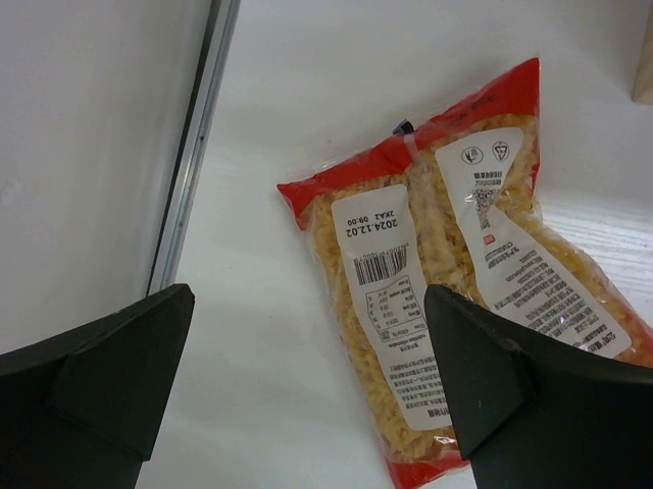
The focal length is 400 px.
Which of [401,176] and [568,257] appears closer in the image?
[568,257]

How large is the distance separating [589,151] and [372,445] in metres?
0.242

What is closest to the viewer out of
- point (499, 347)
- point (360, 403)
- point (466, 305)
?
point (499, 347)

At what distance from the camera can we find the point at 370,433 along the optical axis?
0.272m

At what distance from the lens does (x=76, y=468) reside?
0.261 ft

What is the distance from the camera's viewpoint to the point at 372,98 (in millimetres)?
292

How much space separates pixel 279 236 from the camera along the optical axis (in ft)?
0.985

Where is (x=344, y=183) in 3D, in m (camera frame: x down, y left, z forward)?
(-0.041, -0.009, 0.249)

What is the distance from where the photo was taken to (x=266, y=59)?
1.036 ft

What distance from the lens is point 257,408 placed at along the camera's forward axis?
292mm

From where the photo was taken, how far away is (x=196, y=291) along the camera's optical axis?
0.313m

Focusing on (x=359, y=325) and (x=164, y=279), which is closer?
(x=359, y=325)

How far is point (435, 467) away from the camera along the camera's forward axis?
0.228 meters

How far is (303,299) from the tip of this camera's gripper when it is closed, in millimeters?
144

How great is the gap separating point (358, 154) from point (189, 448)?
0.829ft

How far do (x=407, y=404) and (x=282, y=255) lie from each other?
0.453ft

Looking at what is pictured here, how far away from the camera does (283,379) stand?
0.290 meters

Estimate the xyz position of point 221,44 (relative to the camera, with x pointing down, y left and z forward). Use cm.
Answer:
(-17.6, 9.2, 33.8)

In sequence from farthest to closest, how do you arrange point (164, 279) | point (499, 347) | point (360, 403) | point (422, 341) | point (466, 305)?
point (164, 279), point (360, 403), point (422, 341), point (466, 305), point (499, 347)

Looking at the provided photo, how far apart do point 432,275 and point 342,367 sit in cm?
11.4

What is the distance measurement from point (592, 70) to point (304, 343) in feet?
0.877

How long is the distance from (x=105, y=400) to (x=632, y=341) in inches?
8.61

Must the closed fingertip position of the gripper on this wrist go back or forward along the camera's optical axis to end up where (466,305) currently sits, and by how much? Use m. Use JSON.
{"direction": "back", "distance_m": 0.031}

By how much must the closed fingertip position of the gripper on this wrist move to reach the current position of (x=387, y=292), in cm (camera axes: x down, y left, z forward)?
(0.7, -3.7, 6.8)

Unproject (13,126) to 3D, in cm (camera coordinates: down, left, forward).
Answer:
(-7.3, 18.6, 23.3)

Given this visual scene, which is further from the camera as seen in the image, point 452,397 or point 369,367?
point 369,367

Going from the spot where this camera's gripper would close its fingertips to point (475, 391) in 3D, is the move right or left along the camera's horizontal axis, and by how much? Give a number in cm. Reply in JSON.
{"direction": "right", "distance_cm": 4.4}
